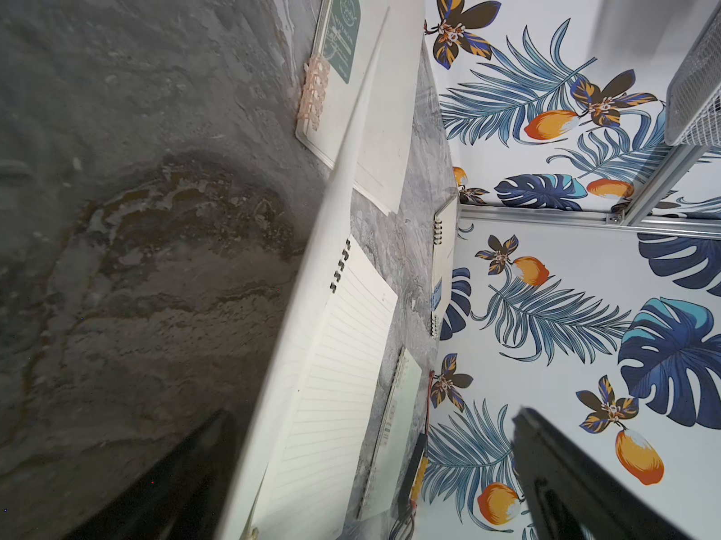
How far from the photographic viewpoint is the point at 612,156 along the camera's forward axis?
1.805 ft

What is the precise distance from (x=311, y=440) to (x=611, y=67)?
0.59 meters

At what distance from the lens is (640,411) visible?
0.62m

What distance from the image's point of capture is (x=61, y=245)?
0.11 meters

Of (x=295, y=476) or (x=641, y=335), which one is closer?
(x=295, y=476)

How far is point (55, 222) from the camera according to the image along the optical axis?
0.11 metres

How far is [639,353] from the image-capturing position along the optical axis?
642 millimetres

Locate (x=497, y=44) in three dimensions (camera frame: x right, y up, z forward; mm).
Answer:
(205, 316, 426)

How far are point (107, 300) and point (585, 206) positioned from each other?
91.4 cm

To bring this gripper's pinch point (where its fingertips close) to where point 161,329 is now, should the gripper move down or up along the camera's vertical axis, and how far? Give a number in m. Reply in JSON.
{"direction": "up", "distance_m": 0.021}

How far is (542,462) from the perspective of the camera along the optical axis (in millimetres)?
80

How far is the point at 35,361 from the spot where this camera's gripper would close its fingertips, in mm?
119

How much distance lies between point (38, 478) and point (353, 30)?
307 mm

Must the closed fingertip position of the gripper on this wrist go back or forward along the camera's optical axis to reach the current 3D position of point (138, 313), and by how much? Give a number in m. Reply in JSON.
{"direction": "forward", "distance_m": 0.040}

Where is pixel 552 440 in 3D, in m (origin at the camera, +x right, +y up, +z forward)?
(0.049, -0.041, 0.077)

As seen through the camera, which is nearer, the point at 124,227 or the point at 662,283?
the point at 124,227

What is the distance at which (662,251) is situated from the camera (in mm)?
669

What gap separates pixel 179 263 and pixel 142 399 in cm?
5.9

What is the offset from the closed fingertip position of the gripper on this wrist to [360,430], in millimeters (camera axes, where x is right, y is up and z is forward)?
(-5, -129, 265)

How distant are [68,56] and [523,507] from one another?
0.91 meters

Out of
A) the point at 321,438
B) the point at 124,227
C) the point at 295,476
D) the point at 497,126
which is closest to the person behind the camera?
the point at 124,227

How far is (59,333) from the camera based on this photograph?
0.12m

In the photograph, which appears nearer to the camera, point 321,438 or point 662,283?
point 321,438

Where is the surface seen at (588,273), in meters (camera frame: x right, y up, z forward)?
(0.571, -0.007, 0.724)

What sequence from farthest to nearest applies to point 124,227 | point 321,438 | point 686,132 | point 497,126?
point 497,126 → point 686,132 → point 321,438 → point 124,227

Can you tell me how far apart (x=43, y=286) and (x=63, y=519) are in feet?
0.28

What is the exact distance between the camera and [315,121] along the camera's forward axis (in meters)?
0.22
